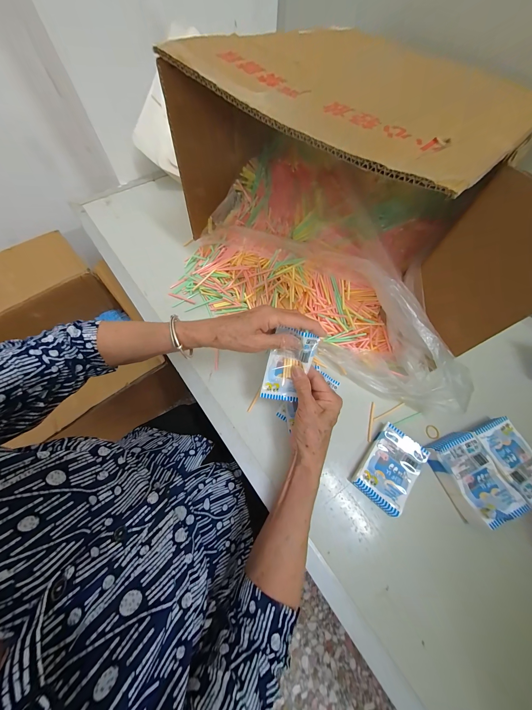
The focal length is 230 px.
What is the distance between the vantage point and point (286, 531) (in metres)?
0.268

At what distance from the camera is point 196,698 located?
0.182 metres

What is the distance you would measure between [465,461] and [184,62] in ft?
2.016

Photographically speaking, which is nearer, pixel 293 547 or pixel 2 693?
pixel 2 693

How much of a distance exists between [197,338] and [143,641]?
0.254 meters

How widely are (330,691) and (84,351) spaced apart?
1.145 m

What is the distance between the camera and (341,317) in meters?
0.416

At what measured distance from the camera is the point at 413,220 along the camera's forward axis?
14.87 inches

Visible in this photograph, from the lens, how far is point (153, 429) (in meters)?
0.457

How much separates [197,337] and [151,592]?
0.239 meters

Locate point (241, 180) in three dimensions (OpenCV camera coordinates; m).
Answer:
(-0.050, -0.356, 0.478)

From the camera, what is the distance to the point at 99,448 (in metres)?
0.282

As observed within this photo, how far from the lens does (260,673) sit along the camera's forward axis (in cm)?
21.5

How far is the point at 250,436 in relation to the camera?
1.194 feet

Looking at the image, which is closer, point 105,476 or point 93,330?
point 105,476

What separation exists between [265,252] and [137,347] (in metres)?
0.303

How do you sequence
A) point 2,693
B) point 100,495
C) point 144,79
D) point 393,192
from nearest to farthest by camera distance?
point 2,693
point 100,495
point 393,192
point 144,79

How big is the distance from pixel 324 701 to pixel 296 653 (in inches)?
4.87

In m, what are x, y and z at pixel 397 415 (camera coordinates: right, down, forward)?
(0.214, 0.098, 0.383)

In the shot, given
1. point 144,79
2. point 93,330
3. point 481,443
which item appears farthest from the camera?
point 144,79

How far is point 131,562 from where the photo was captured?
0.702 ft

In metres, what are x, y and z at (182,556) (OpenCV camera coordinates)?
(-0.085, 0.206, 0.239)

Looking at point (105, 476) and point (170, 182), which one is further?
point (170, 182)
